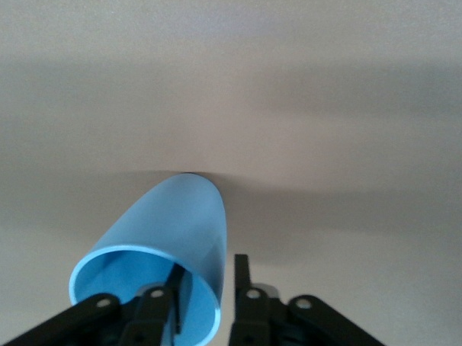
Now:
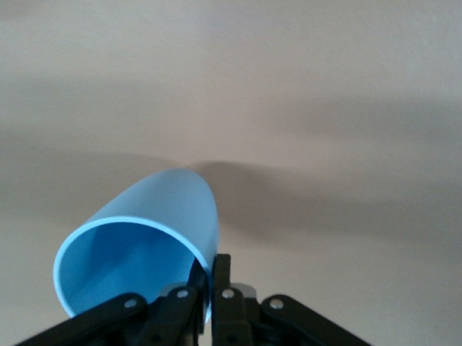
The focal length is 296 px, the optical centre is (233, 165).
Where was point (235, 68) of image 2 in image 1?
[179, 16]
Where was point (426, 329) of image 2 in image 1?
[423, 315]
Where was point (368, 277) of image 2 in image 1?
[356, 262]
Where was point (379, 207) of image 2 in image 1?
[365, 181]
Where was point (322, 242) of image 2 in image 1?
[300, 225]
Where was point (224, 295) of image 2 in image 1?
on the gripper
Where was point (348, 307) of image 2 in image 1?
[334, 295]
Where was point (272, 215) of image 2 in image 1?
[240, 196]
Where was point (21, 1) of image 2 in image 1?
out of view
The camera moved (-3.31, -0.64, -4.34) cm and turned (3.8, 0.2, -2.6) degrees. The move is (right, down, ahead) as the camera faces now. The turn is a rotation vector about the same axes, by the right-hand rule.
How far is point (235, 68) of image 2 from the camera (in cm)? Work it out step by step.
Same point in image 1: (179, 16)
Lens distortion: small
With the camera's turn undone = (179, 16) rotated by (-3.8, -0.2, 2.6) degrees = (186, 38)
Parallax in x = 186 - 235 = -49 px
Pixels from centre = 186 - 233 = -47 px
Depth = (focal length · move right - pixels from centre · move ahead) / parallax = (296 · (-3.31) - (-47) · (-4.34)) / (-49) = (-979.76 - 203.98) / (-49) = -1183.74 / (-49) = 24.2 cm
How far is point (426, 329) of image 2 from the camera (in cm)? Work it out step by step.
Same point in image 1: (423, 315)
Lens distortion: small
With the camera's turn undone = (423, 315) rotated by (-3.8, -0.2, 2.6) degrees = (421, 349)
Parallax in y = 349 - 329 = 20 px
Pixels from centre = 349 - 165 = 184 px
Depth = (focal length · move down - pixels from centre · move ahead) / parallax = (296 · (-0.64) - 184 · (-4.34)) / 20 = (-189.44 - (-798.56)) / 20 = 609.12 / 20 = 30.5 cm
